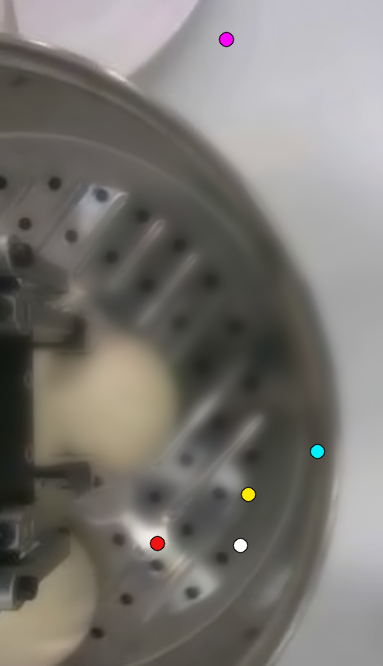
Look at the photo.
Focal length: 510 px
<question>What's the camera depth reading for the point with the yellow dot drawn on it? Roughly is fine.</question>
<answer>24 cm.</answer>
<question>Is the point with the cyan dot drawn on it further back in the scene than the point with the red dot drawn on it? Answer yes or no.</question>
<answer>No.</answer>
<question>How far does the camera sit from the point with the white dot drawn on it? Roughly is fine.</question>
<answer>24 cm.</answer>
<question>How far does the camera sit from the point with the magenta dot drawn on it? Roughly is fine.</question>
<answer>40 cm.</answer>
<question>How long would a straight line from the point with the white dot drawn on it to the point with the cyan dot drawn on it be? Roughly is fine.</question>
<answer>8 cm.</answer>
